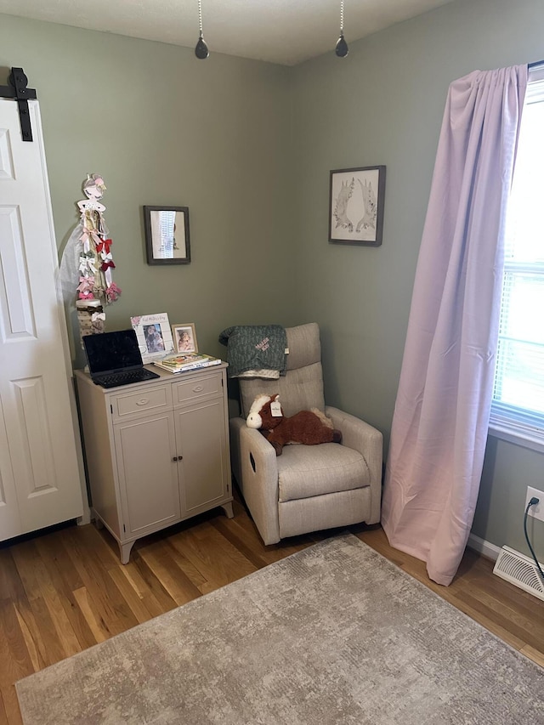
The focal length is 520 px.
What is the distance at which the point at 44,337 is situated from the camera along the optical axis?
252 centimetres

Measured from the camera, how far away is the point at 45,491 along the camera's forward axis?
2.68 meters

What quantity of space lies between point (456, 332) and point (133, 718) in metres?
1.94

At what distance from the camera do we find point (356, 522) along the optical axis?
2650mm

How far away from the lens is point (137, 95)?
8.64 feet

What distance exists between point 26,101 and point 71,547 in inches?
84.0

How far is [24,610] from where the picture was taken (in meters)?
2.23

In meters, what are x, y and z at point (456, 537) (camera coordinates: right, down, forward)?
(0.82, 0.78, 2.29)

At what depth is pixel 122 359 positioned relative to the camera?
257cm

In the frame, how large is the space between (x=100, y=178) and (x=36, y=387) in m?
1.08

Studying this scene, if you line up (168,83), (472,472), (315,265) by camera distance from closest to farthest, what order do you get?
(472,472), (168,83), (315,265)

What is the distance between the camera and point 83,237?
2.58 m

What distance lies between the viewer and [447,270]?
2.29m

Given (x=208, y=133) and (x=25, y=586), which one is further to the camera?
(x=208, y=133)

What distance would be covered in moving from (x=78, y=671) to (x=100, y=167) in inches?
87.8

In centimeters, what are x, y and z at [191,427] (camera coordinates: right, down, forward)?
(-41, 33, 265)

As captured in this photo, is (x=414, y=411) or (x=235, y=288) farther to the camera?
(x=235, y=288)

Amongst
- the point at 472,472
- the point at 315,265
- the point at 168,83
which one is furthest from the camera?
the point at 315,265

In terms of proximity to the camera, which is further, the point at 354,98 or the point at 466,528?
the point at 354,98

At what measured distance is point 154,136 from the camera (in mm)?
2723

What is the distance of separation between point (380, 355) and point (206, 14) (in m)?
1.85

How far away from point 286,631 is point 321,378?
143 centimetres

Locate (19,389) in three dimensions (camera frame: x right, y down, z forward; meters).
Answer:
(-1.22, 0.13, 2.50)
